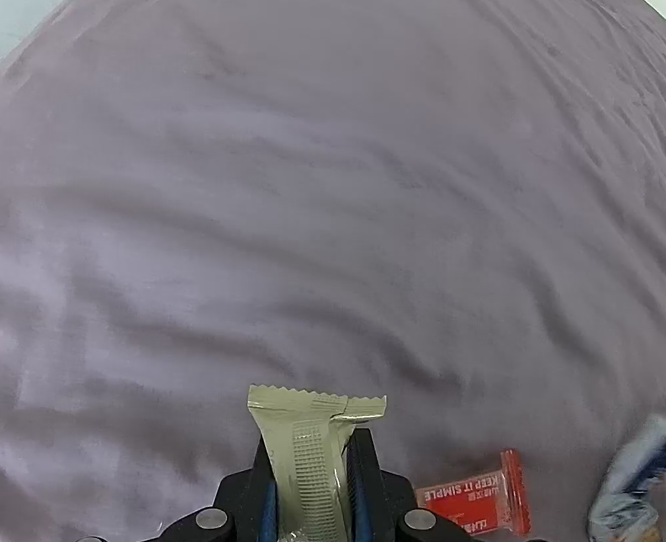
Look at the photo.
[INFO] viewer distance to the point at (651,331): 173 mm
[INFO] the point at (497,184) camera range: 197 mm
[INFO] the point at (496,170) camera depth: 200 mm
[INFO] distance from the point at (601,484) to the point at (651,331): 91 mm
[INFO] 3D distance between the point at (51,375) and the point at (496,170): 239 mm
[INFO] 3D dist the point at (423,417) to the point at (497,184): 124 mm
